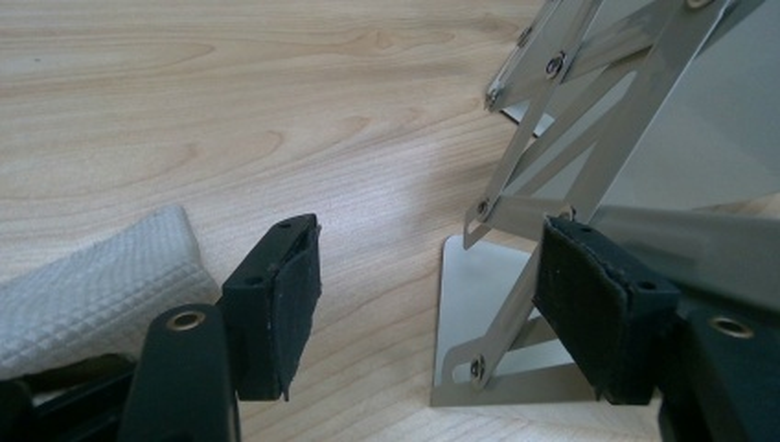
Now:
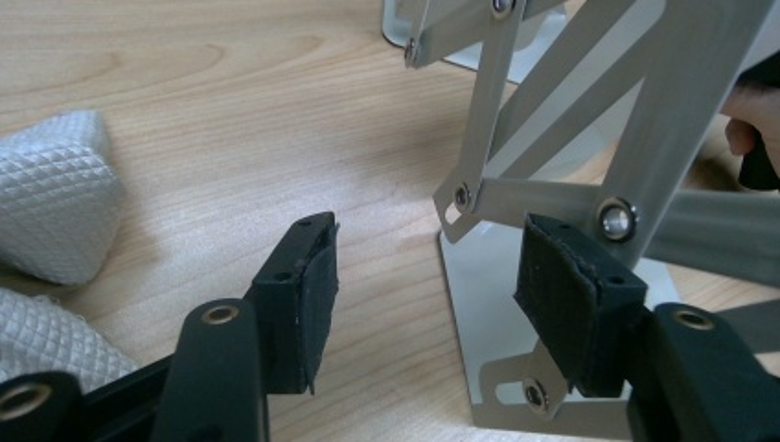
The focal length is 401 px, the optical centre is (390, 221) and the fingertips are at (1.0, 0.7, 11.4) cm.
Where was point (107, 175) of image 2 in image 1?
[204, 279]
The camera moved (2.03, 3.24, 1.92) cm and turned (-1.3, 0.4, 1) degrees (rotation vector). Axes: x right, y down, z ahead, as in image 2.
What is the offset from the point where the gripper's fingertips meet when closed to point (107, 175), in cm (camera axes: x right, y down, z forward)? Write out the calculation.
In image 1: (204, 279)
Lens distortion: small
Without the rotation = (204, 279) rotated by (1.3, -0.4, -1) degrees = (202, 273)
Disparity in y = 273 - 175 = 98 px
Pixels from centre = 273 - 221 = 52 px
Depth = (focal length * move down - pixels from centre * move ahead) / disparity = (401 * 3.24 - 52 * 1.92) / 98 = (1299.24 - 99.84) / 98 = 1199.4 / 98 = 12.2 cm
Right of the camera = (x - centre x) * depth / focal length = (107 - 390) * 12.2 / 401 = -8.6 cm
Down from the camera = (y - centre y) * depth / focal length = (175 - 221) * 12.2 / 401 = -1.4 cm
Offset = (right, down, depth) - fingertips = (-8.6, -1.4, 12.2) - (1.0, 0.7, 11.4) = (-9.6, -2.1, 0.8) cm
Is that point where the fingertips would close? no
